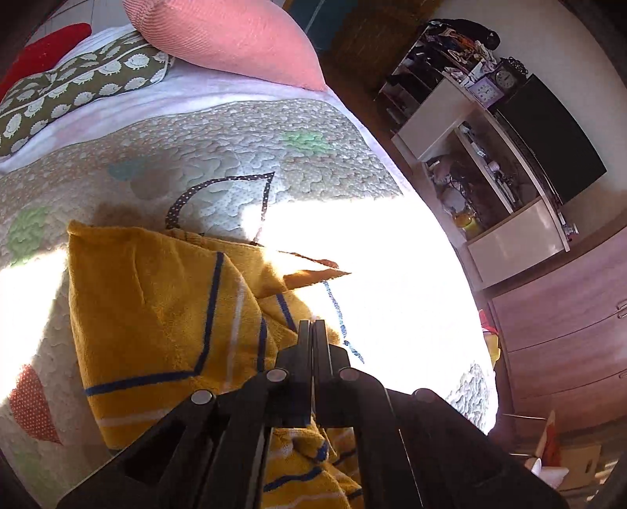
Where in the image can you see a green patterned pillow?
[78,82]

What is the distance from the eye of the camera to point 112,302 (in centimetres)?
12.6

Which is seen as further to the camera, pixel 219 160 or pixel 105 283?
pixel 219 160

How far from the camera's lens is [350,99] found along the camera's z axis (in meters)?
1.60

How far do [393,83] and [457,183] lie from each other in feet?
3.58

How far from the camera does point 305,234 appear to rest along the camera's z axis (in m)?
0.26

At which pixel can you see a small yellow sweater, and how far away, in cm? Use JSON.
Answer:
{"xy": [156, 313], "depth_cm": 13.9}

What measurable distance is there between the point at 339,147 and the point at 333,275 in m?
0.23

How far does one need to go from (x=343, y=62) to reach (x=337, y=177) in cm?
251.9

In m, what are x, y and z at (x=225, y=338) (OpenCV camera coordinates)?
(-0.062, 0.054, 0.158)

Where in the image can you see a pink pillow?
[231,39]

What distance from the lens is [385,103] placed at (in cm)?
165.9

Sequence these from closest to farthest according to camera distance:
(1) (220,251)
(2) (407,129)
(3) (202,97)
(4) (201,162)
(1) (220,251)
(4) (201,162)
(3) (202,97)
(2) (407,129)

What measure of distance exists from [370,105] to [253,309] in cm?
211.3

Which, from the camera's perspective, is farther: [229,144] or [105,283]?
[229,144]

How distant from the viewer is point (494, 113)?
40.98 inches

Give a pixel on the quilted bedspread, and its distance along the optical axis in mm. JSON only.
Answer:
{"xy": [235, 129], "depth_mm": 292}

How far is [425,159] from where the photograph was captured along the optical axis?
1.36 meters

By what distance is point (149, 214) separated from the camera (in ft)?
0.67

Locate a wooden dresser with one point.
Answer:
(557, 332)

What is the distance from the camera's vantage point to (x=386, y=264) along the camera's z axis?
0.29 m

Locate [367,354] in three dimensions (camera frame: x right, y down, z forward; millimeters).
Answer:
(58, 96, 235)
